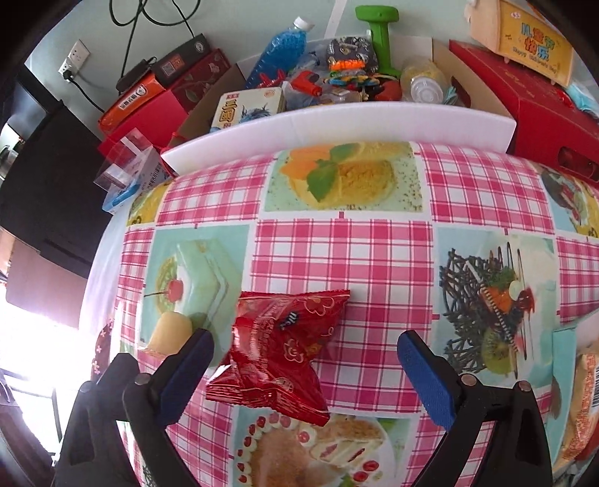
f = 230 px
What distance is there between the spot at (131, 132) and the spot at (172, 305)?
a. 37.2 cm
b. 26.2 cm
a
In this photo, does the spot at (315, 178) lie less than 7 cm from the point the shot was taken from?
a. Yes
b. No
b
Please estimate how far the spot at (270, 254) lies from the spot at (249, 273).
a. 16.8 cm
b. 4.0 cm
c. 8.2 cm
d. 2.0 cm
d
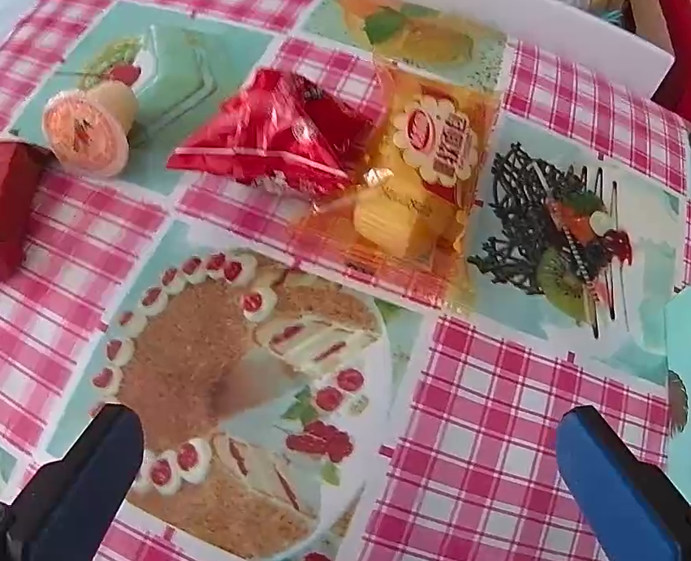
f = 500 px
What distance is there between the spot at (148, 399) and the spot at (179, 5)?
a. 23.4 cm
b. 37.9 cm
a
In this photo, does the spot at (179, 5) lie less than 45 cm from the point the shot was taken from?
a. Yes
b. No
a
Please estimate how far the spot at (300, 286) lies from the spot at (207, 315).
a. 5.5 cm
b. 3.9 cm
b
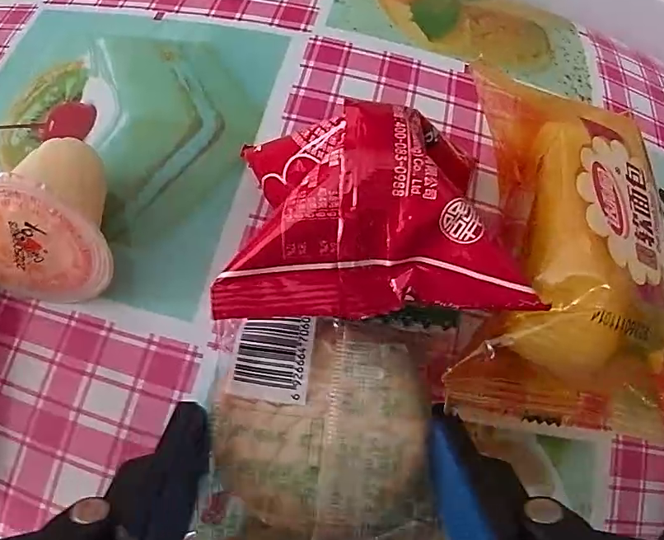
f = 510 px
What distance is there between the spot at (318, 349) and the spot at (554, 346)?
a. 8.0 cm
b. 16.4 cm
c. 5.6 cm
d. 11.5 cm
c
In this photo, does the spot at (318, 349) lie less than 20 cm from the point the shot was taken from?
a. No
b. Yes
b
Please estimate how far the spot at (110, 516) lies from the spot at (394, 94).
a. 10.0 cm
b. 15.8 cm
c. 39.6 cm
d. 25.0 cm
b
